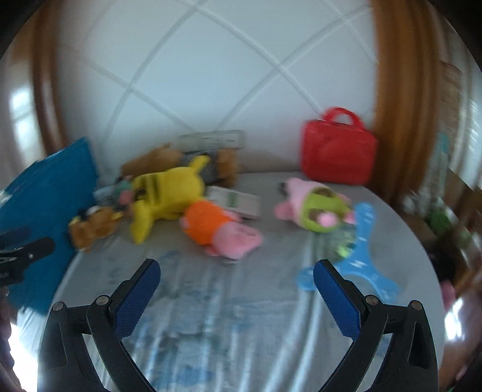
Would you mind estimating how wide the orange plush is? Answer in cm.
10.7
What's the depth of the orange plush in this frame? Answer in cm.
43.1
